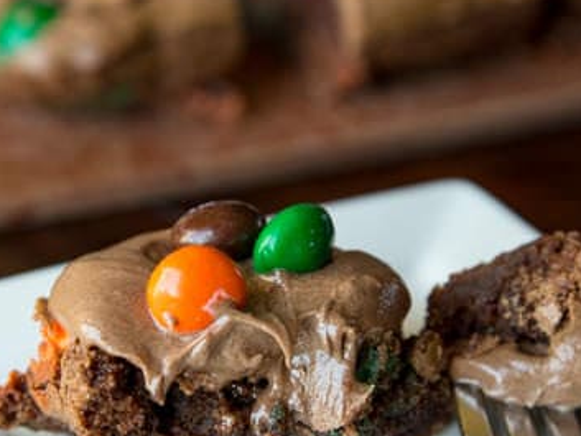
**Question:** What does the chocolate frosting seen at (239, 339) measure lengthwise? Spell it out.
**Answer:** Five centimetres.

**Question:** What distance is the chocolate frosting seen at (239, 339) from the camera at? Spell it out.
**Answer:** Thirty-six centimetres.

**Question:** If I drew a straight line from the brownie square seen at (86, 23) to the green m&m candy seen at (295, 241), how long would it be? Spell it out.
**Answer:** Fifteen centimetres.

